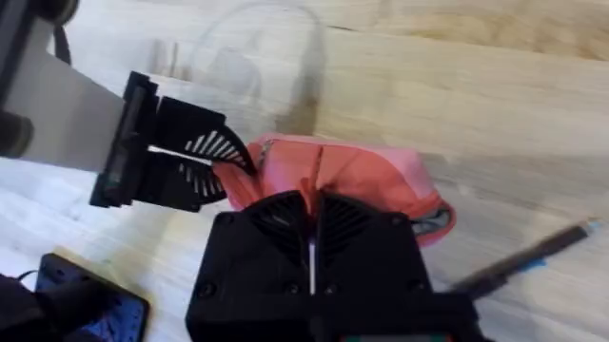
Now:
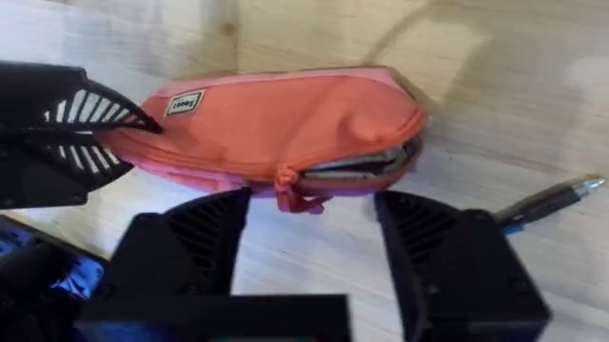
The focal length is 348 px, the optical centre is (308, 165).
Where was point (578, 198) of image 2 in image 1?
[584, 235]
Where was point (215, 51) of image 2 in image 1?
[298, 117]
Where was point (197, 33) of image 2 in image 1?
[286, 104]
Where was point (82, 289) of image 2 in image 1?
[113, 332]
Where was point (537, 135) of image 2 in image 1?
[547, 185]
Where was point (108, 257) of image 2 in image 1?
[148, 298]
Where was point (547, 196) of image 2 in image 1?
[562, 233]
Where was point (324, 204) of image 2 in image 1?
hidden
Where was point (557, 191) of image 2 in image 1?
[567, 230]
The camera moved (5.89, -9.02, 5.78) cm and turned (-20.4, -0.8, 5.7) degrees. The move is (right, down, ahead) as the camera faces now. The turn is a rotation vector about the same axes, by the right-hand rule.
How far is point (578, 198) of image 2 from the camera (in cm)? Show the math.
Same point in image 1: (584, 235)
Lens distortion: small
Corrected for the turn = (584, 235) rotated by (20.4, 0.8, -5.7) degrees = (593, 81)
Disparity in y = 81 - 198 = -117 px
Pixels from centre = 81 - 165 = -84 px
Depth = (focal length · move down - pixels from centre · move ahead) / disparity = (348 · (-9.02) - (-84) · 5.78) / (-117) = (-3138.96 - (-485.52)) / (-117) = -2653.44 / (-117) = 22.7 cm
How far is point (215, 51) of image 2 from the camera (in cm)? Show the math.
Same point in image 1: (298, 117)
Lens distortion: small
Corrected for the turn = (298, 117) rotated by (20.4, 0.8, -5.7) degrees = (290, -21)
Disparity in x = 290 - 215 = 75 px
Pixels from centre = 290 - 308 = -18 px
Depth = (focal length · move right - pixels from centre · move ahead) / disparity = (348 · 5.89 - (-18) · 5.78) / 75 = (2049.72 - (-104.04)) / 75 = 2153.76 / 75 = 28.7 cm
